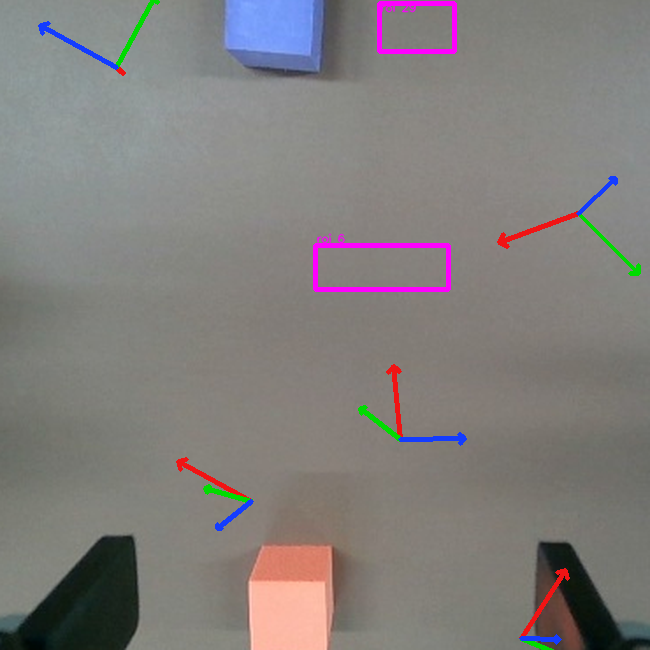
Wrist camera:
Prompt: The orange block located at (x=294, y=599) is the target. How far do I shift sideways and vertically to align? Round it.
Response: left 6cm, down 21cm

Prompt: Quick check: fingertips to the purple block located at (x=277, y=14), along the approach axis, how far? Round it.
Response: 33cm

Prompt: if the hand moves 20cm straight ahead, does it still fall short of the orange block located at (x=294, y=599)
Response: yes

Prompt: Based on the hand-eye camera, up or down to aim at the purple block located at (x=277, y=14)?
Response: up

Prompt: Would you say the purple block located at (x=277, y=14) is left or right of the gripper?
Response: left

